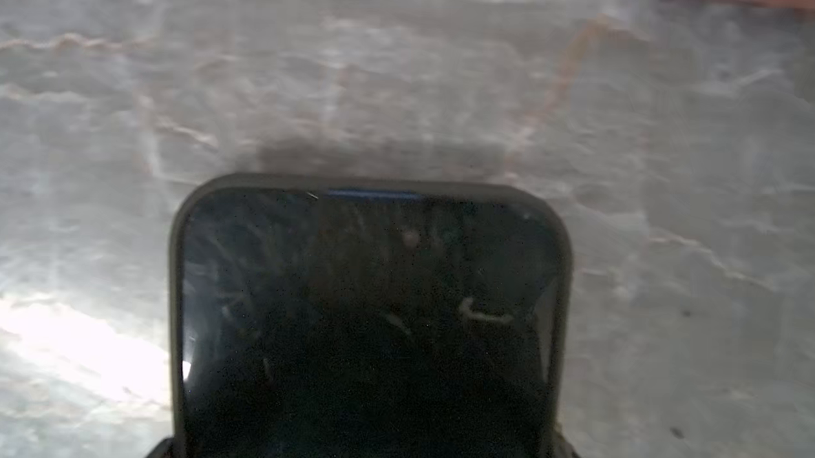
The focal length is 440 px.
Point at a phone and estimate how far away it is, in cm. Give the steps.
Position in the image: (293, 430)
Edge pixels: (174, 396), (556, 396)
Size in the image = 556 − 174 = 382 px
Actual size ≈ 6.8 cm
Depth = focal length × actual size / size in the image = 440 × 6.8 / 382 = 7.8 cm
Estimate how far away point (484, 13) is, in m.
0.085
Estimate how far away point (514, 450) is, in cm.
7.9
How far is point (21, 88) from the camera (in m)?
0.086
